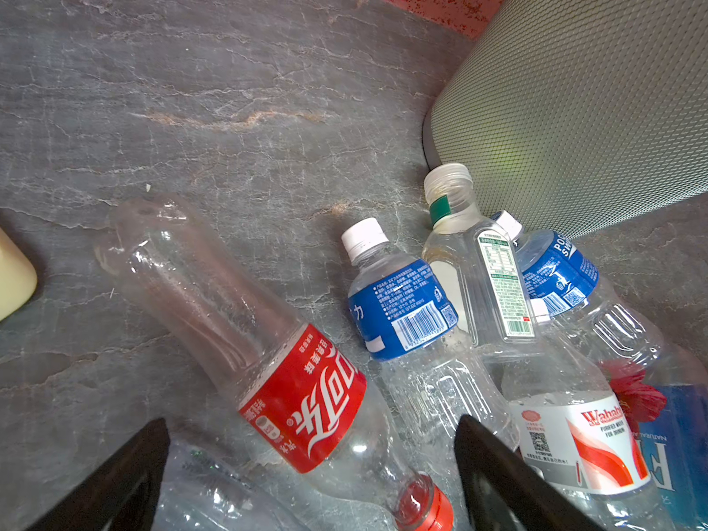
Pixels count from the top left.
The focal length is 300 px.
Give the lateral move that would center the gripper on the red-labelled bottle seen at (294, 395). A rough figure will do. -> About 7 mm left.
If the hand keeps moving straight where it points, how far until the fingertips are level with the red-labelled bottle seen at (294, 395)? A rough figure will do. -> I'd say 43 mm.
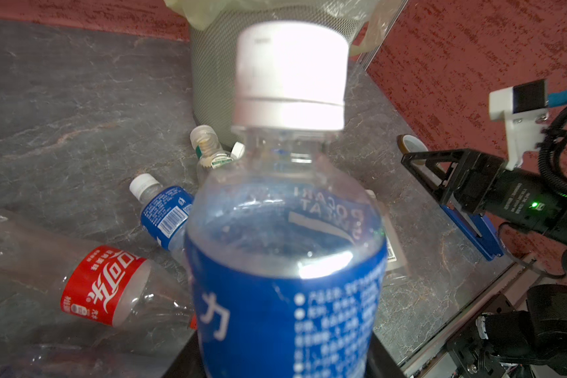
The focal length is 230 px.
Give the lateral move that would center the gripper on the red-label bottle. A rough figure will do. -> About 158 mm left.
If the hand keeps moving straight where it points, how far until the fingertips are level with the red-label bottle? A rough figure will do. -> I'd say 84 mm.
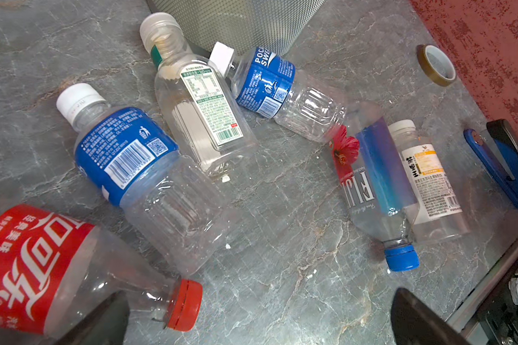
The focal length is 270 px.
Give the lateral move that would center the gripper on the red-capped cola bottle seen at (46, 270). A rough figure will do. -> About 115 mm left.
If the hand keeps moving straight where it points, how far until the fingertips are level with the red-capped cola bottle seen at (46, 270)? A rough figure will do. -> I'd say 43 mm.
